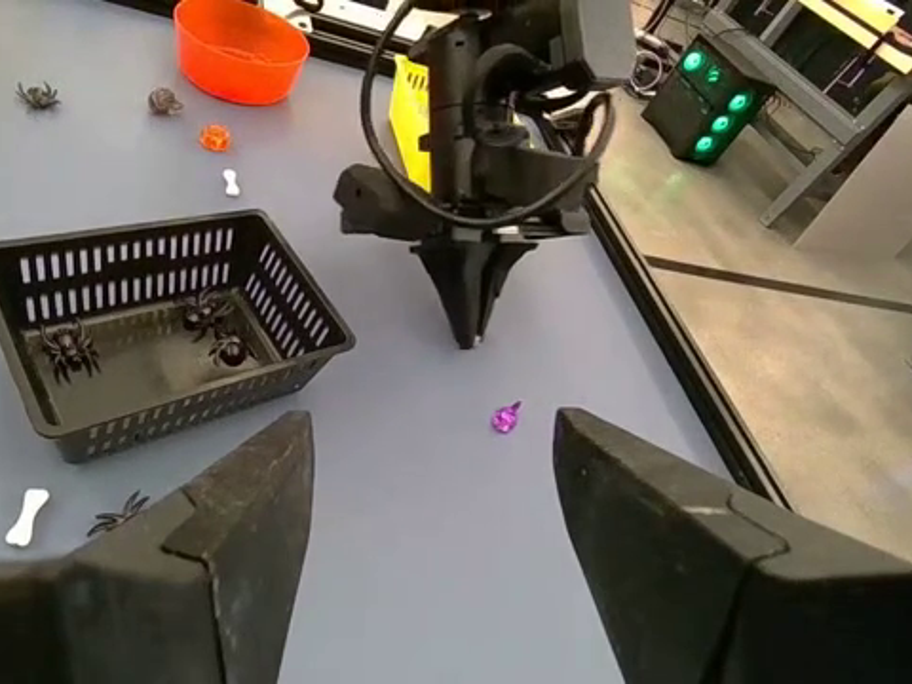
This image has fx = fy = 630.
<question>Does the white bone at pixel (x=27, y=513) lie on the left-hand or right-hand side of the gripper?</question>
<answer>left</answer>
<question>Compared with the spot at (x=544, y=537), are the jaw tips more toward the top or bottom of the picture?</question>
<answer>top</answer>
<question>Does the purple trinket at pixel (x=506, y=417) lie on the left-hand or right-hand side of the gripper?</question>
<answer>right</answer>
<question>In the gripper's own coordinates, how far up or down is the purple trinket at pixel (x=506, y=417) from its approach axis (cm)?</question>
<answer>12.9 cm down</answer>
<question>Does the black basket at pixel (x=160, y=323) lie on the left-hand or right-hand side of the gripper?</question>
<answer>left</answer>
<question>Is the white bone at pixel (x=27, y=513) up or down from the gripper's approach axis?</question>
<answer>down</answer>
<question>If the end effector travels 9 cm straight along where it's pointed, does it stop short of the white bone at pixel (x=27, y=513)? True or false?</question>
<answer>true</answer>
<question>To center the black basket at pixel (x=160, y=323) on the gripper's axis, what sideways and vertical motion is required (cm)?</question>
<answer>13.2 cm left; 6.1 cm down</answer>
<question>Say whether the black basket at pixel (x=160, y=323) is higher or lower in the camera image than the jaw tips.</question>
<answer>higher</answer>
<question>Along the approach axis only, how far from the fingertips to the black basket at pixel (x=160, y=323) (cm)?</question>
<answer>24.0 cm</answer>
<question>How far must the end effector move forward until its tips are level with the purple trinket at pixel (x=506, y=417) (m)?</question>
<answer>0.257 m</answer>
